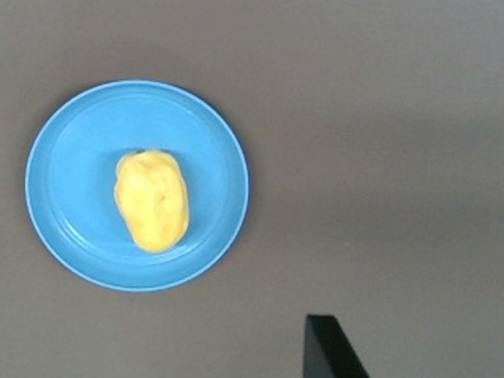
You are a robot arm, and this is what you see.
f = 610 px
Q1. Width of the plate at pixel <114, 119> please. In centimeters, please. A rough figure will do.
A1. Maybe 20 cm.

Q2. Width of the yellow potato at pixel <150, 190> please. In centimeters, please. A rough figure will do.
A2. Maybe 6 cm.

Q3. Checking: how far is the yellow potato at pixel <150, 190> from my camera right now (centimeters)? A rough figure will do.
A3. It's about 51 cm away.

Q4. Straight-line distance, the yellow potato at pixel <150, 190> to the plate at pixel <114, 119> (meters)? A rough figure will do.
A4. roughly 0.08 m

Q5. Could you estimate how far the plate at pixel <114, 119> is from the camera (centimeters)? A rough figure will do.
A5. I'd estimate 54 cm.

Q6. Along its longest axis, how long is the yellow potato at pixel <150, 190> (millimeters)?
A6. close to 86 mm

